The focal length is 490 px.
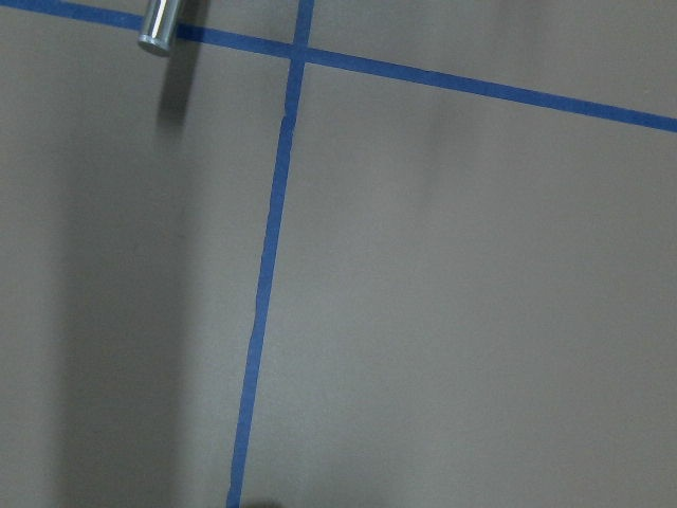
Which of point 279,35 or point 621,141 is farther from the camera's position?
point 621,141

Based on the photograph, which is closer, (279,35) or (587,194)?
(279,35)

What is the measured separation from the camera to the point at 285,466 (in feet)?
1.215

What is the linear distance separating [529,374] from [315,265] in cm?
18.9

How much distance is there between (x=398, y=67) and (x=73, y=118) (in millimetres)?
225

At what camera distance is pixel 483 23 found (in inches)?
13.76

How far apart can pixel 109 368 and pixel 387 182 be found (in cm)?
24.0

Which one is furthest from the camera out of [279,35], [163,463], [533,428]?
[533,428]

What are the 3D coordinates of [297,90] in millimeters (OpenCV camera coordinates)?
(-29, -113, 342)

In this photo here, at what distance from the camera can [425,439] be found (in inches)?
14.95

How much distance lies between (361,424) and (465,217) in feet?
0.577

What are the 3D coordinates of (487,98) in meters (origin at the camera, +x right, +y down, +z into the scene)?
(0.107, -0.112, 0.356)

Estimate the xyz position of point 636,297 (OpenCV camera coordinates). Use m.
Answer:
(0.233, 0.036, 0.385)

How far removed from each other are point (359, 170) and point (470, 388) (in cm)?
18.8

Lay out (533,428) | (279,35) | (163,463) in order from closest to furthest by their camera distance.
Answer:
(279,35) → (163,463) → (533,428)

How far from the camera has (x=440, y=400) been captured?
37.8cm

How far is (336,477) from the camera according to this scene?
37.6 centimetres

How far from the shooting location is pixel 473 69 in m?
0.352

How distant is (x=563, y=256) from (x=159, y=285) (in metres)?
0.301

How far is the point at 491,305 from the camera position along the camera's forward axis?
1.225 ft

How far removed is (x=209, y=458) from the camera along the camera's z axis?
14.33 inches

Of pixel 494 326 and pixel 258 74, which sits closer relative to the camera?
pixel 258 74

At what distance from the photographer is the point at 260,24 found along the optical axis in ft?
1.097
